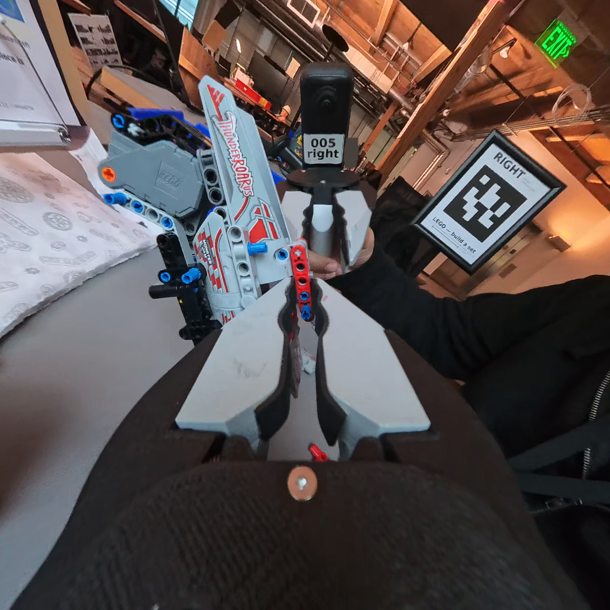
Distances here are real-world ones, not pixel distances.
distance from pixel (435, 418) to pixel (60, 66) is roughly 0.410 metres
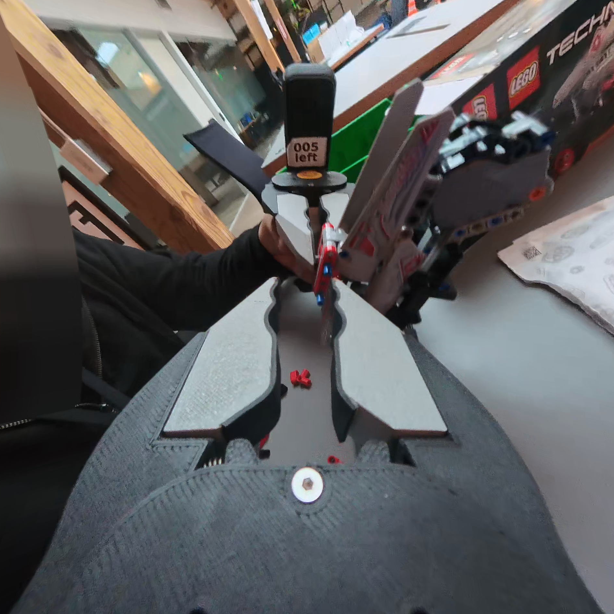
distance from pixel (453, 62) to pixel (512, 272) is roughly 0.213 metres
